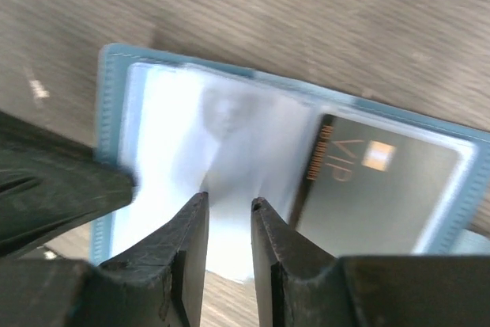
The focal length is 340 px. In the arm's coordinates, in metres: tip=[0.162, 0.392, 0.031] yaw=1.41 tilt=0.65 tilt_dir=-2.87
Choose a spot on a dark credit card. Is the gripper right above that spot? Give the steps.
Dark credit card: pixel (378, 171)
Spot straight below the gripper: (229, 204)
Error right in the image ≈ 0.060 m
Error up in the image ≈ 0.015 m
Image right, in the arm's axes = (cos(yaw), sin(yaw)) = (cos(1.41), sin(1.41)) = (0.160, 0.987)
Image up, in the arm's axes = (-sin(yaw), cos(yaw)) = (-0.987, 0.160)
Move = error right × image right + error up × image up = 0.060 × (0.160, 0.987) + 0.015 × (-0.987, 0.160) = (-0.005, 0.062) m
Target = tip + move = (0.162, 0.392) + (-0.005, 0.062) = (0.157, 0.454) m
Distance to move = √((-0.005)² + 0.062²) = 0.062 m
Lined up (within 0.02 m)? 0.062 ≥ 0.02, so no
